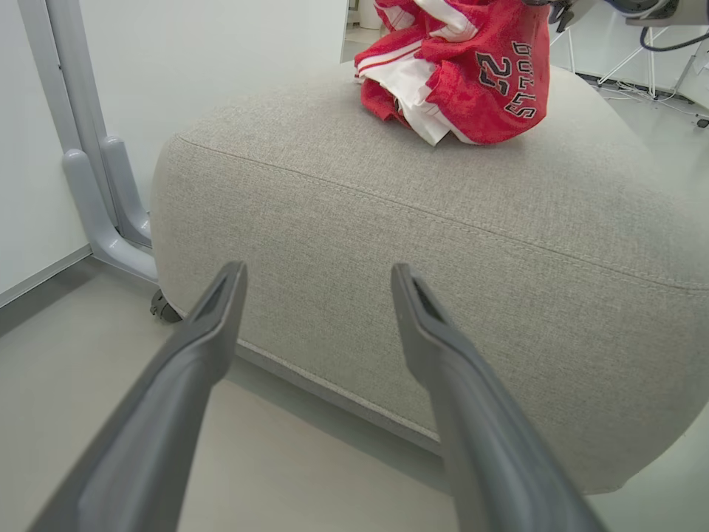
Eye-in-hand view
Which sits further from the lens, the point at <13, 270> or the point at <312, 291>? The point at <13, 270>, it's more distant.
Estimate how far from the lens the big grey seat located at <426, 258> is. [cm] It's about 28.1 centimetres away.
What's the range from the camera to the point at <370, 221>, in cm? About 29.0 centimetres.
Answer this for the image: the point at <1, 337> closer to the camera than the point at <673, 304>? no
What distance is the point at <622, 442> from the camera at, in cm? Somewhere near 30.1 centimetres.
distance camera the point at <605, 427>
[cm] I'd estimate 29.5 centimetres.
